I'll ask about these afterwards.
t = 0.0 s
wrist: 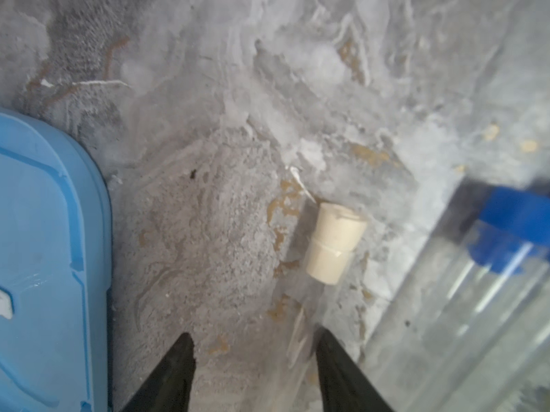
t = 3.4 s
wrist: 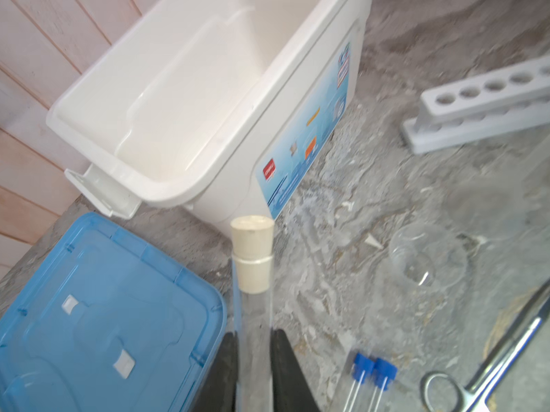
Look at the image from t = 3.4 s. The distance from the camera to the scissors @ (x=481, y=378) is 197 mm.
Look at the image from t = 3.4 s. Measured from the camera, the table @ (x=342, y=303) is 241 mm away.
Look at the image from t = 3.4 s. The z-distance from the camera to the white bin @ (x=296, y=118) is 216 mm.
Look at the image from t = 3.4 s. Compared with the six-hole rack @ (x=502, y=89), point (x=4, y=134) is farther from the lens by 62 mm.
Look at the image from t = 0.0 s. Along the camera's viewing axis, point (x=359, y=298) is 89 mm out.
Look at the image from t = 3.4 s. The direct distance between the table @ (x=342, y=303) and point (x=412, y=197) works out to 138 mm.
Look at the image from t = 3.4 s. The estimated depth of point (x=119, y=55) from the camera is 255 mm.
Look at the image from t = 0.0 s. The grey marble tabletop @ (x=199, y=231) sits 98 mm from the camera.
